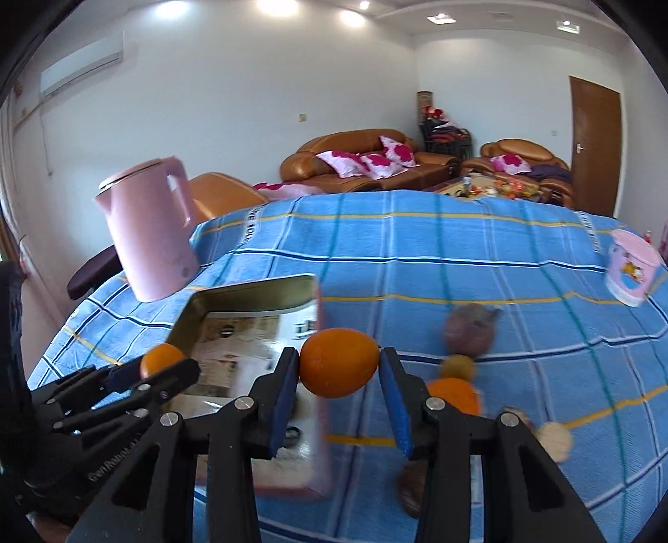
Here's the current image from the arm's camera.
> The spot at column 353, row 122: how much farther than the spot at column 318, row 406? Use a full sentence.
The depth gap between the spot at column 318, row 406 and the farther spot at column 353, row 122 is 2552 millimeters.
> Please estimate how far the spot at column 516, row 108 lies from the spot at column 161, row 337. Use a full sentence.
The distance separating the spot at column 516, row 108 and the spot at column 161, row 337 is roughly 4384 millimeters.
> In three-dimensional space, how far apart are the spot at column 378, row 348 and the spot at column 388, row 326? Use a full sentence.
As the crow flies, the spot at column 378, row 348 to the spot at column 388, row 326 is 127 millimeters.
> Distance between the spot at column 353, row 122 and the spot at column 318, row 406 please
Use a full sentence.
Measured in 3D, the distance from the spot at column 353, row 122 to the spot at column 318, row 406 is 3322 millimeters.
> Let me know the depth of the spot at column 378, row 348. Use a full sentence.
The camera is separated from the spot at column 378, row 348 by 121 millimeters.
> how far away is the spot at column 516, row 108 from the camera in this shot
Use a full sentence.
From the viewpoint of this photo, the spot at column 516, row 108 is 2318 millimeters away.
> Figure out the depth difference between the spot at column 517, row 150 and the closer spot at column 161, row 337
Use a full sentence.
The distance from the camera to the spot at column 517, row 150 exceeds that to the spot at column 161, row 337 by 2169 millimeters.
